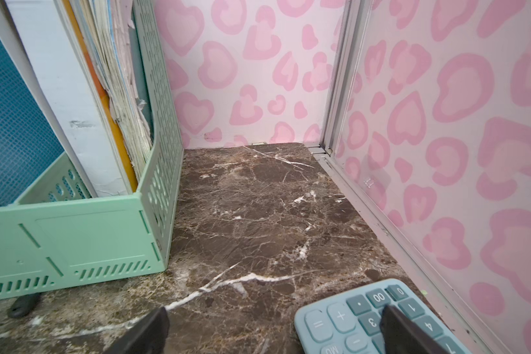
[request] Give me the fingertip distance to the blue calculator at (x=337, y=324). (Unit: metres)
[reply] around 0.112 m
